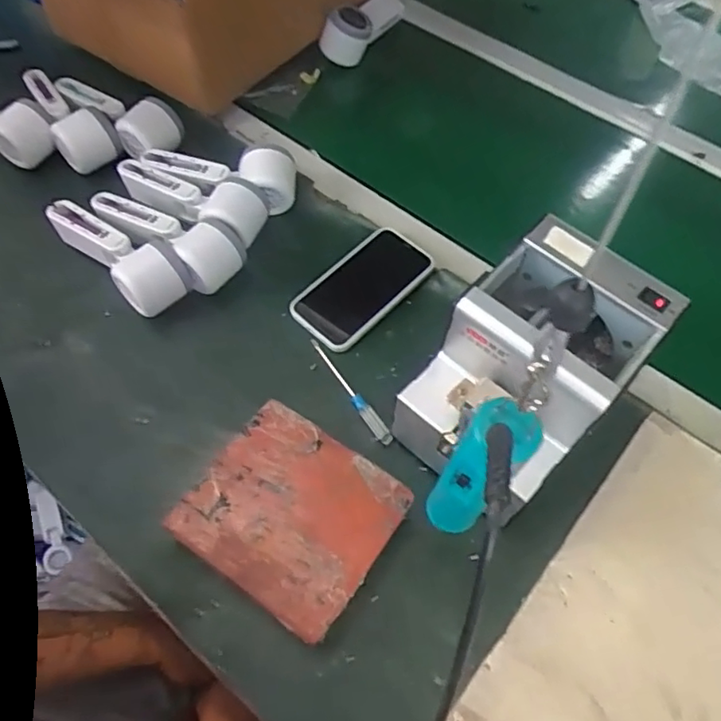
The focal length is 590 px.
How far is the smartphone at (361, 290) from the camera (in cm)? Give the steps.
Edges: (311, 334), (410, 242)
Real span across the line of sight ≈ 13.6 cm
Span in pixels = √((410 - 311)² + (334 - 242)²) = 135 px
Depth = focal length × real span / span in pixels = 590 × 13.6 / 135 = 59.4 cm
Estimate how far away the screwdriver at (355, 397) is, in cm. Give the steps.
Edges: (312, 339), (389, 444)
Real span across the line of sight ≈ 11.9 cm
Span in pixels = √((389 - 312)² + (444 - 339)²) = 130 px
Depth = focal length × real span / span in pixels = 590 × 11.9 / 130 = 54.0 cm
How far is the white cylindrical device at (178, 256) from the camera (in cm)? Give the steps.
Edges: (128, 302), (264, 204)
Real span across the line of sight ≈ 16.9 cm
Span in pixels = √((264 - 128)² + (302 - 204)²) = 168 px
Depth = focal length × real span / span in pixels = 590 × 16.9 / 168 = 59.4 cm
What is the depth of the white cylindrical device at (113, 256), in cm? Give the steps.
Edges: (59, 200), (170, 306)
Real span across the line of sight ≈ 15.2 cm
Span in pixels = √((170 - 59)² + (306 - 200)²) = 153 px
Depth = focal length × real span / span in pixels = 590 × 15.2 / 153 = 58.6 cm
